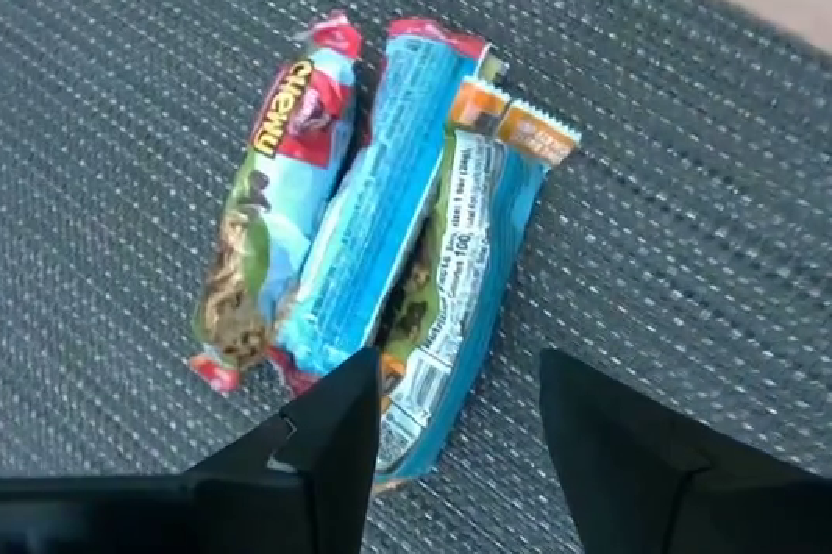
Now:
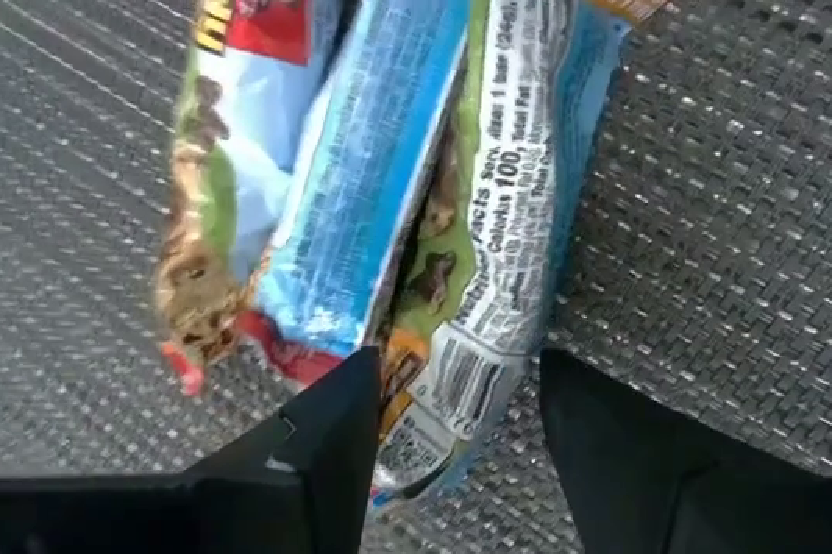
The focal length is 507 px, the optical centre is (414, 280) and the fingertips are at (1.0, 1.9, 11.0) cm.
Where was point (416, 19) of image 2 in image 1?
[406, 152]
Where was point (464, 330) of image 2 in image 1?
[429, 352]
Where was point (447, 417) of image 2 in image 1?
[416, 412]
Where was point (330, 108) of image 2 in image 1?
[346, 201]
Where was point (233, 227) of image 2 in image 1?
[264, 275]
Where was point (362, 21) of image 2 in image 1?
[372, 148]
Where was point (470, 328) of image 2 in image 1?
[433, 351]
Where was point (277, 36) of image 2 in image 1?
[311, 149]
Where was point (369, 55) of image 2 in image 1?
[375, 169]
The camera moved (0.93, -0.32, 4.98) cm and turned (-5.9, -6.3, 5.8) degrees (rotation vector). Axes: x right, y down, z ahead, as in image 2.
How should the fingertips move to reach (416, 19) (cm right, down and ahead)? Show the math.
In image 1: (406, 152)
Lens distortion: small
With the camera's turn undone = (406, 152) rotated by (5.9, 6.3, -5.8) degrees = (446, 93)
Shift in y = 93 - 19 = 74 px
Pixels from centre = 93 - 280 = -187 px
Depth = (focal length * move down - pixels from centre * move ahead) / shift = (507 * (-0.32) - (-187) * 4.98) / 74 = (-162.24 - (-931.26)) / 74 = 769.02 / 74 = 10.4 cm
Right of the camera = (x - centre x) * depth / focal length = (416 - 414) * 10.4 / 507 = 0.0 cm
Down from the camera = (y - centre y) * depth / focal length = (19 - 280) * 10.4 / 507 = -5.4 cm
From the fingertips = (right, down, depth) - fingertips = (0.0, -5.4, 10.4) - (1.0, 1.9, 11.0) = (-1.0, -7.3, -0.6) cm
If I closed now, would that point be between the fingertips? no
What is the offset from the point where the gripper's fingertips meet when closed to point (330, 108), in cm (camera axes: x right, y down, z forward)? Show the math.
In image 1: (346, 201)
Lens distortion: small
With the camera's turn undone = (346, 201) rotated by (5.9, 6.3, -5.8) degrees = (391, 152)
Shift in x = 391 - 330 = 61 px
Pixels from centre = 391 - 414 = -23 px
Depth = (focal length * move right - pixels from centre * move ahead) / shift = (507 * 0.93 - (-23) * 4.98) / 61 = (471.51 - (-114.54)) / 61 = 586.05 / 61 = 9.6 cm
Right of the camera = (x - centre x) * depth / focal length = (330 - 414) * 9.6 / 507 = -1.6 cm
Down from the camera = (y - centre y) * depth / focal length = (108 - 280) * 9.6 / 507 = -3.3 cm
From the fingertips = (right, down, depth) - fingertips = (-1.6, -3.3, 9.6) - (1.0, 1.9, 11.0) = (-2.6, -5.2, -1.4) cm
If I closed now, would that point be between the fingertips? no
